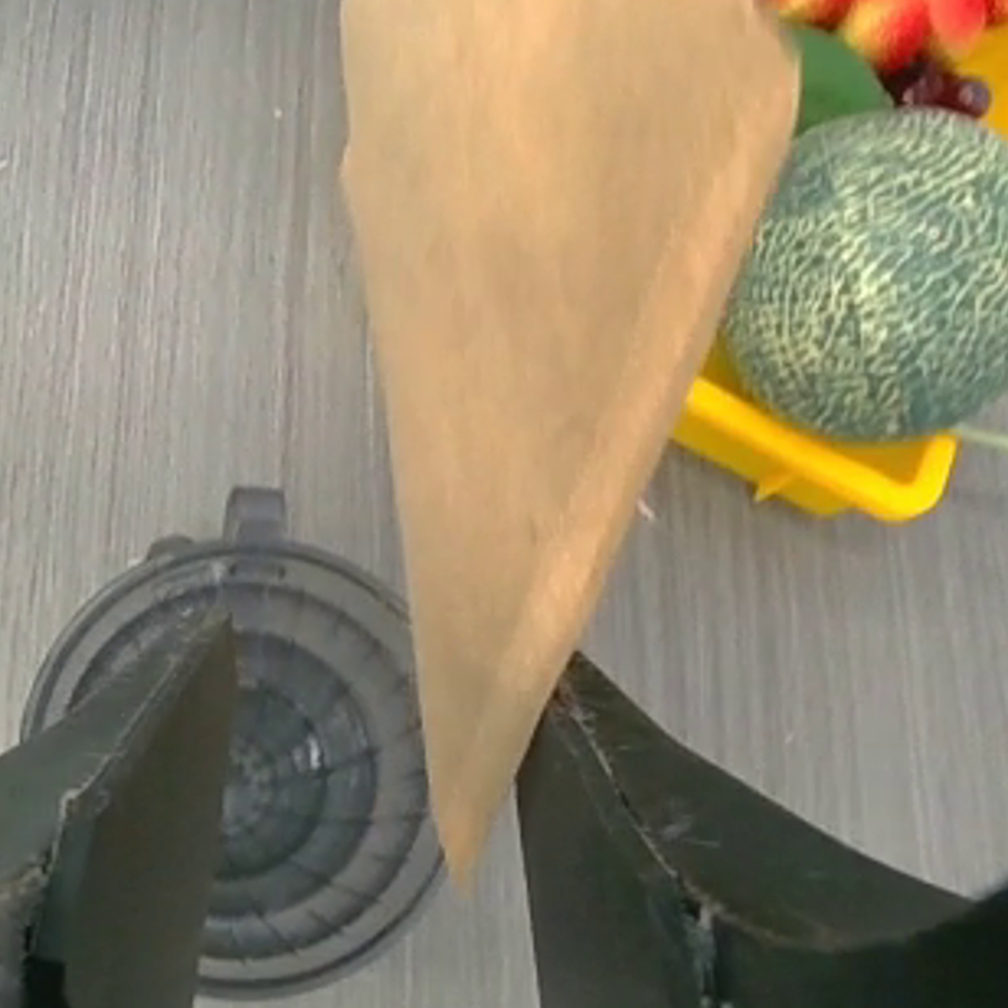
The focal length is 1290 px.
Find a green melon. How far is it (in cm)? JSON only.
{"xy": [891, 276], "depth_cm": 41.0}
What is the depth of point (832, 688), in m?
0.52
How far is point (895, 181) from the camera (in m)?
0.41
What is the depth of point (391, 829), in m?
0.32
